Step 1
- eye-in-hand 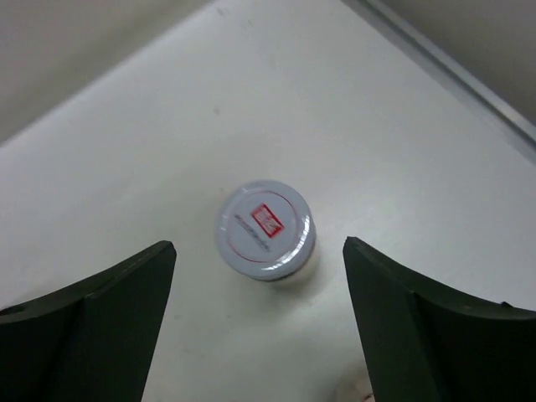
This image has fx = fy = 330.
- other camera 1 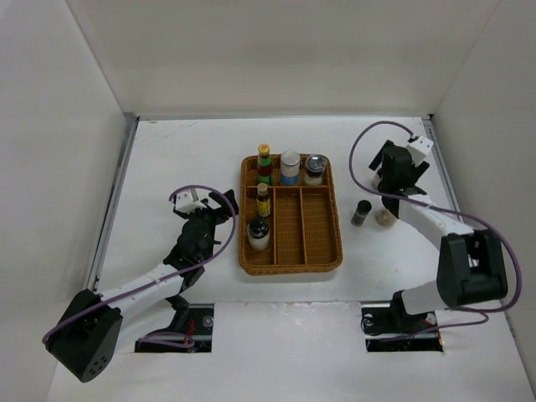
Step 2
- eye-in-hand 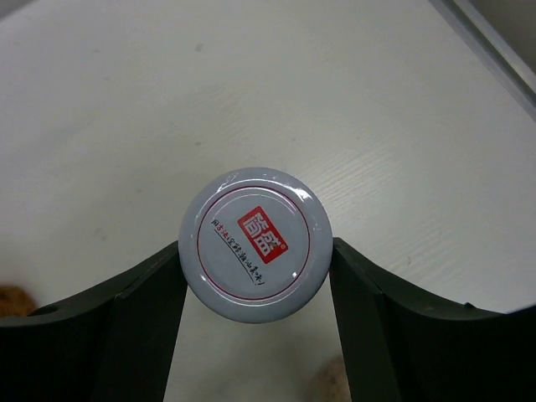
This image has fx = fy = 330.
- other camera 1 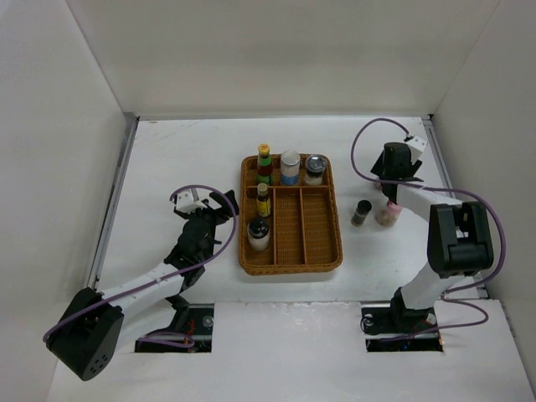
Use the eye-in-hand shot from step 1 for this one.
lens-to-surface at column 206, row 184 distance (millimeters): 328
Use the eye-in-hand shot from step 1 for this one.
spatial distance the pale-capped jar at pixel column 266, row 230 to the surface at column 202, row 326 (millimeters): 133
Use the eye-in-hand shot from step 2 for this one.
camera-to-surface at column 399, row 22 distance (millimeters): 272
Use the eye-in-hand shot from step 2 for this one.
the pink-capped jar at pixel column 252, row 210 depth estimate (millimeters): 128
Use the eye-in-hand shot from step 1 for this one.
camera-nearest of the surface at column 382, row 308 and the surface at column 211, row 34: surface at column 382, row 308
